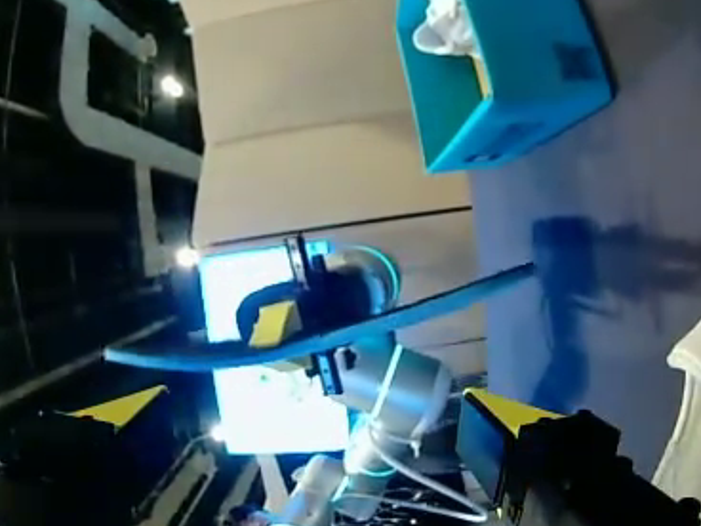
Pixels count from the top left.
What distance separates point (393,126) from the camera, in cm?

Around 220.2 centimetres.

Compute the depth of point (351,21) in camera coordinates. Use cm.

Around 210.8 centimetres.

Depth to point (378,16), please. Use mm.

Around 2095 millimetres.

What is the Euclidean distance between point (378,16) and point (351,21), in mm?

Around 168 millimetres.

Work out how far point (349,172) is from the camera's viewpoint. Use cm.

Around 208.2 centimetres.

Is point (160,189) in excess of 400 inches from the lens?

No.

